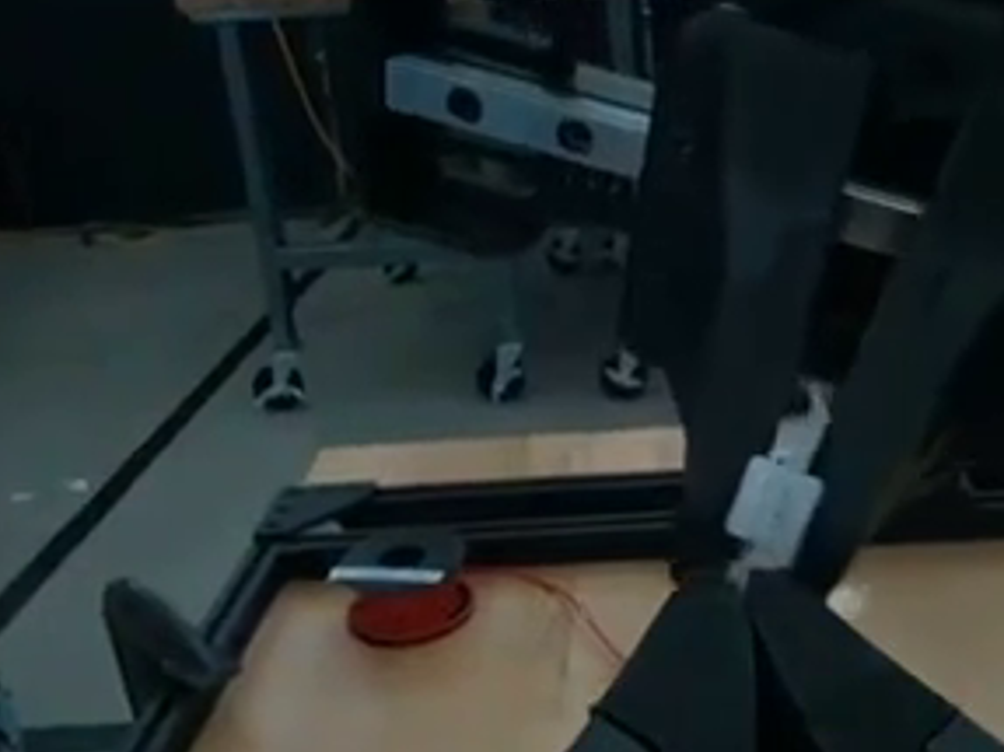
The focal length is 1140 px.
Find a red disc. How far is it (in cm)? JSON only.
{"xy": [414, 617], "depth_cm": 57.2}
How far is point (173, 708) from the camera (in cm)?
51.0
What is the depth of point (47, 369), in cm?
315.4
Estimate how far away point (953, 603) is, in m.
0.57
